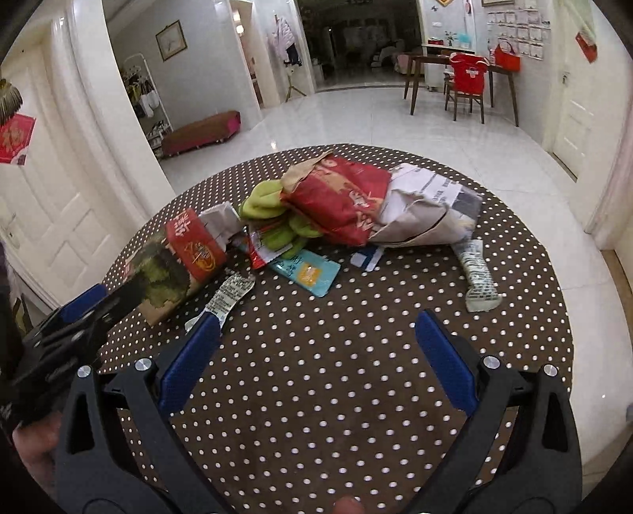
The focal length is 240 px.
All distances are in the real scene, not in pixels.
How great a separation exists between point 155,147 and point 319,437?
402.8cm

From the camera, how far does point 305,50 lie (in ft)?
10.74

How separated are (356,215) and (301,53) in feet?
14.77

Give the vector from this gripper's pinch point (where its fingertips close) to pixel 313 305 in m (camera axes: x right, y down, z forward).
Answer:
(-0.003, 0.009, 0.051)

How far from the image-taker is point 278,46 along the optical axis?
305.8 centimetres

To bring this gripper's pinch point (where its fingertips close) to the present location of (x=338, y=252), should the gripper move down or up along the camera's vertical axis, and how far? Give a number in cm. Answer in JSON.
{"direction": "up", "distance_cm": 3.0}

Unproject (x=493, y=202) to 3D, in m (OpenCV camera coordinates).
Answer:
(0.200, -0.048, 0.220)

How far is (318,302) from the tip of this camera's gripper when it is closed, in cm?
5.3

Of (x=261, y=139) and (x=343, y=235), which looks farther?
(x=261, y=139)

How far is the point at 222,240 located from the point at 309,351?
0.13m

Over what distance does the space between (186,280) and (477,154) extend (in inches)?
85.48

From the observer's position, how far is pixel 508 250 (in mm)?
175

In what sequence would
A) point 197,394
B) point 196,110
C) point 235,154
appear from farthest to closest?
point 196,110
point 235,154
point 197,394

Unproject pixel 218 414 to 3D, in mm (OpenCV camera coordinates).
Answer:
(-68, 117, 128)

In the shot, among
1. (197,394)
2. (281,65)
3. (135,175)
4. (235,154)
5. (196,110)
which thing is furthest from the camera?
(281,65)

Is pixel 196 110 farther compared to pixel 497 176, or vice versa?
pixel 196 110

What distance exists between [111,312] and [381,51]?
5.82 meters

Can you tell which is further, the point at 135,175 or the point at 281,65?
the point at 281,65

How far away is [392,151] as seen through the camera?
323 mm

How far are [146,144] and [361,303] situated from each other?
6.327 ft

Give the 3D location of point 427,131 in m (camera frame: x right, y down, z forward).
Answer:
(1.054, -1.087, 1.993)

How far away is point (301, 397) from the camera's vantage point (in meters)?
0.13

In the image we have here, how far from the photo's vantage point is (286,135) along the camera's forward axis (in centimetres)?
243.0

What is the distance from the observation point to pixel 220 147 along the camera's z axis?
2.65 m

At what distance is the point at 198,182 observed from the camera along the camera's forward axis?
208.1cm

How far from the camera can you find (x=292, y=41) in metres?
3.02

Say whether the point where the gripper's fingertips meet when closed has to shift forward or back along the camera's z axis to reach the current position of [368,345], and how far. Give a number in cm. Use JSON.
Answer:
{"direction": "forward", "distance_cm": 2.2}
